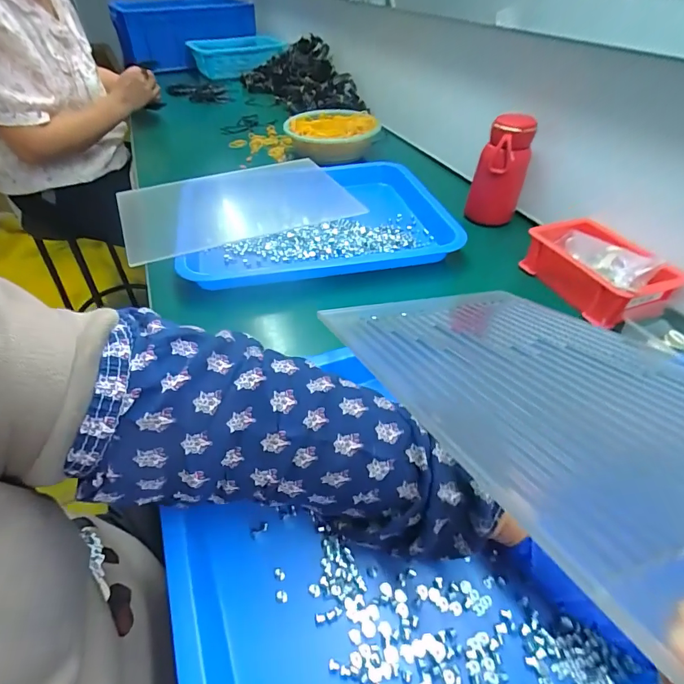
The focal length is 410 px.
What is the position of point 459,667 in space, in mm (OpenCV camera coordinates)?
(66, 190, 249)

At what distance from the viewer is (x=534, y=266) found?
1.787ft

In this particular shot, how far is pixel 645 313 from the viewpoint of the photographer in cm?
48.1

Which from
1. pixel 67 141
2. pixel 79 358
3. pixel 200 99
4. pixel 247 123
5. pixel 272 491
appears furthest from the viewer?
pixel 200 99

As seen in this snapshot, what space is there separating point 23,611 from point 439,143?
1494 millimetres

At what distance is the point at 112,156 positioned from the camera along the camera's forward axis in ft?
3.23

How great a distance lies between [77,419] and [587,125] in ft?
2.10

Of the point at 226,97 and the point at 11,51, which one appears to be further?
the point at 226,97

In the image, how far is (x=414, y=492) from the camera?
9.92 inches

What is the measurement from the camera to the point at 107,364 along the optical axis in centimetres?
18.7

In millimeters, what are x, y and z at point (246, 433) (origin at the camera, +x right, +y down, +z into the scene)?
(-55, 51, 225)

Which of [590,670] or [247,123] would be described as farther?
[247,123]

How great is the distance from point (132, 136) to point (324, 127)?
520 mm

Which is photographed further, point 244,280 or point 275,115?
point 275,115

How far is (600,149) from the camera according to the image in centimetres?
55.1

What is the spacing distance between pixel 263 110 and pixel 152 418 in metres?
1.16

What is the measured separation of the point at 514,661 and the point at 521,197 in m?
0.58

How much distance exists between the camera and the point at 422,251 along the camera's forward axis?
1.720 feet

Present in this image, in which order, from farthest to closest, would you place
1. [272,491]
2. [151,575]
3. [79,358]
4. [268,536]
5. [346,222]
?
[346,222] > [151,575] > [268,536] > [272,491] > [79,358]

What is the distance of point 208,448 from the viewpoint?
0.715ft

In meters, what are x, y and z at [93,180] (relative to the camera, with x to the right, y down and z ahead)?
(-0.614, -0.397, 0.934)

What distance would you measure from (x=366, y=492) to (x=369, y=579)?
75mm

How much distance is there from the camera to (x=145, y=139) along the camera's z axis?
100.0cm
